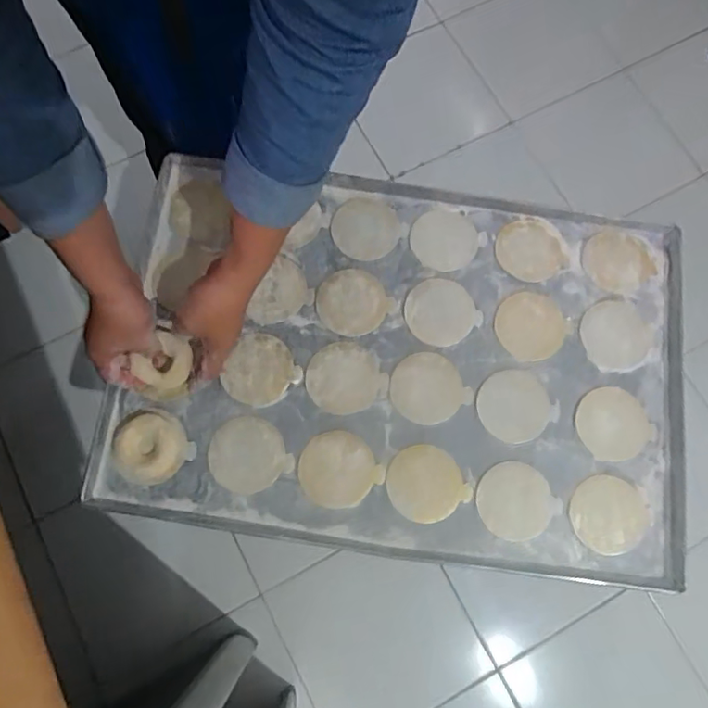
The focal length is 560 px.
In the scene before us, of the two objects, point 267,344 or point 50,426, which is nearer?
point 267,344

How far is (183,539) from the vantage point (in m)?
1.01

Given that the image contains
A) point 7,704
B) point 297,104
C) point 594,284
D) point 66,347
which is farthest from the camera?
point 66,347

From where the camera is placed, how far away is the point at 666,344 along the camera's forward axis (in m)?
0.63

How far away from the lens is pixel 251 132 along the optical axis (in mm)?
406

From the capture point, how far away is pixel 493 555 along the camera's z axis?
563 millimetres

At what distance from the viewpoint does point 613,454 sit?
1.923 feet

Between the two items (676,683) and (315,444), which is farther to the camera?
(676,683)

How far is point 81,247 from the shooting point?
0.47 m

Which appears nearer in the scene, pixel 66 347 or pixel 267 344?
pixel 267 344

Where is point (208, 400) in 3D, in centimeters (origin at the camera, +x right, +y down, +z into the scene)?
(-15.5, 5.0, 60.3)

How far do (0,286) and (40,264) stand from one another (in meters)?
0.08

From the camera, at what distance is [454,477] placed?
584 mm

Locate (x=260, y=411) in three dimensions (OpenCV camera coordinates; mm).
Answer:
(-99, 62, 600)

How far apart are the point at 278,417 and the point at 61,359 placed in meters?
0.69

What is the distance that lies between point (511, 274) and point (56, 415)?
2.822 ft

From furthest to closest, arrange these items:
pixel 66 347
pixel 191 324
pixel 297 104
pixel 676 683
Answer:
pixel 66 347 → pixel 676 683 → pixel 191 324 → pixel 297 104

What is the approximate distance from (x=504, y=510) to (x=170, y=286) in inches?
16.93

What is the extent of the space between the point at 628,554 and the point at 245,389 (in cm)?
43.3

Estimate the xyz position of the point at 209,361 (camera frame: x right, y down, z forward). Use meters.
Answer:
(-0.135, 0.007, 0.528)

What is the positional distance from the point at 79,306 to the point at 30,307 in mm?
86

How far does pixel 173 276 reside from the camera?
2.069ft

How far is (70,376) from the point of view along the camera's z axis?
1089 millimetres
